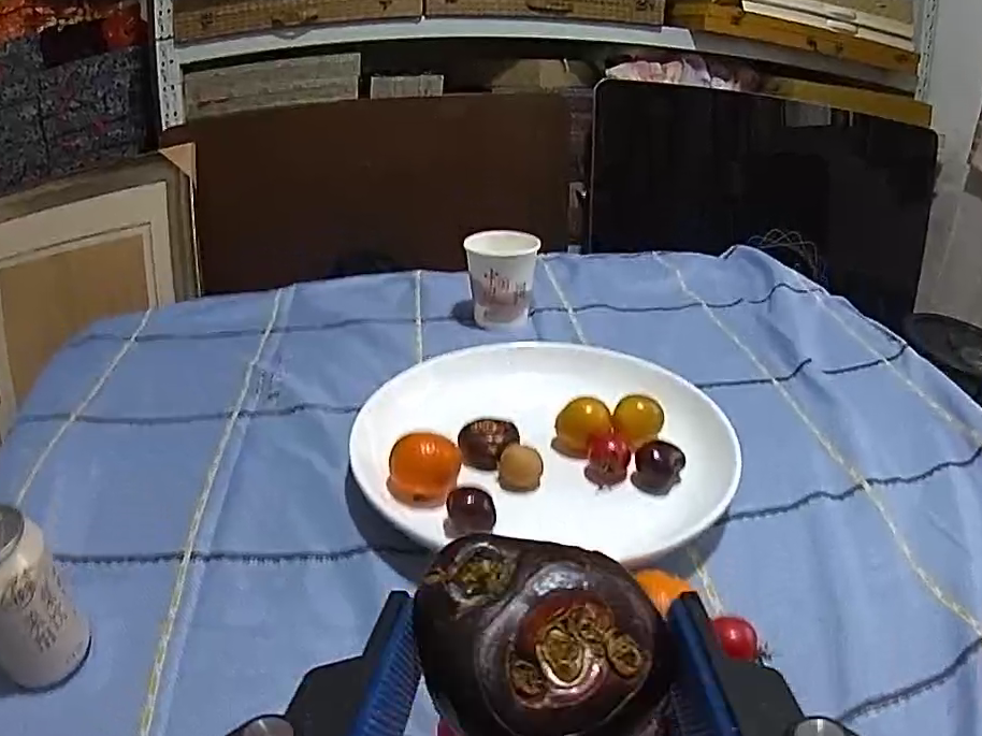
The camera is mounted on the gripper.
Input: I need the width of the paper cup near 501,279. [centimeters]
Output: 6.2 centimetres
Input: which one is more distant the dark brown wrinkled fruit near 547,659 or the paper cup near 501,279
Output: The paper cup
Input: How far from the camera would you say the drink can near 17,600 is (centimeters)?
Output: 24.5 centimetres
